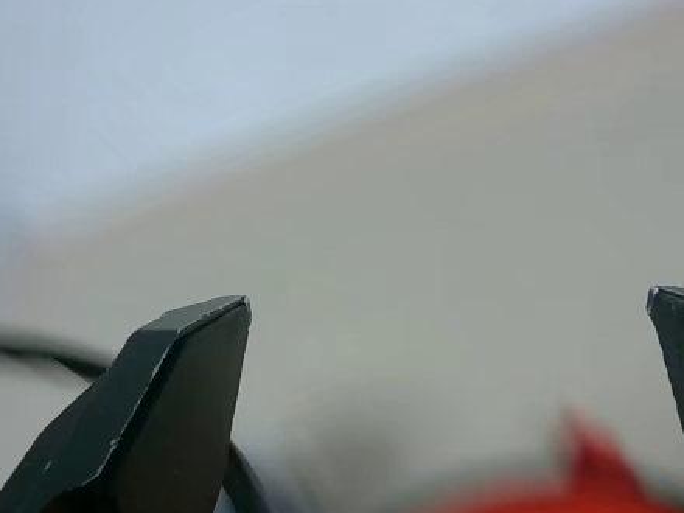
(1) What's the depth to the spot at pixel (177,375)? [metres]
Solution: 0.074 m
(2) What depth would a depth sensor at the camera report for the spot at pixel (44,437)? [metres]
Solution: 0.066 m
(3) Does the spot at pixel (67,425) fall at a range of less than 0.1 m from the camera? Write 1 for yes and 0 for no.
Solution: 1
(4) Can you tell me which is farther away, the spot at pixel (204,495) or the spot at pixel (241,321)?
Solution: the spot at pixel (241,321)
